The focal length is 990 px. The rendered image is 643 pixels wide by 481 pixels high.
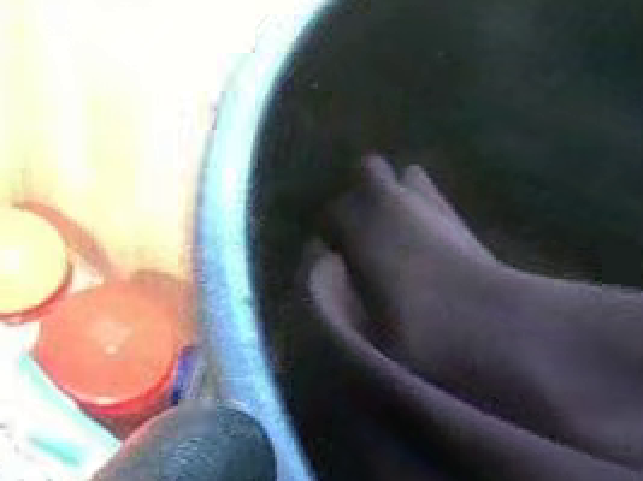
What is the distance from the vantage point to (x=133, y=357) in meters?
0.885

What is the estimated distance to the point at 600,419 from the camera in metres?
0.214

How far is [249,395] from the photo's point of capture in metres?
0.144

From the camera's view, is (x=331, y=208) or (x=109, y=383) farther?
(x=109, y=383)

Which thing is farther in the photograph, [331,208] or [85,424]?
[85,424]

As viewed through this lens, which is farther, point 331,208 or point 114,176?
point 114,176

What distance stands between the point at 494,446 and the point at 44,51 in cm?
69.1

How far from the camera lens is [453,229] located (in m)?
0.248

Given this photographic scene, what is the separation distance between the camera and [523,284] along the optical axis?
9.18 inches

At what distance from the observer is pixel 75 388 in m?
0.869

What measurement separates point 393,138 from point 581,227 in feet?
0.334

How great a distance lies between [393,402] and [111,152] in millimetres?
673

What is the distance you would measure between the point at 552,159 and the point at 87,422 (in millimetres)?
645

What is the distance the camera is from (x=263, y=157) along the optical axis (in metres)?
0.192

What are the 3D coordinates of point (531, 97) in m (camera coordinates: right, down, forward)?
(0.067, -0.046, 0.317)

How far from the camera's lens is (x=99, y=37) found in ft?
2.569

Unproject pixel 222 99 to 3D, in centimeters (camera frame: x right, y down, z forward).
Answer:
(-1.8, -2.6, 19.5)

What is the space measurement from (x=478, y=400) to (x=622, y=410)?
0.034 meters

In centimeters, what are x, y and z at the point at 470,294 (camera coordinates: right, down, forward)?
(3.5, 1.3, 23.3)

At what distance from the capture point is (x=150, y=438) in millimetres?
90

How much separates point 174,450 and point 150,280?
0.854m
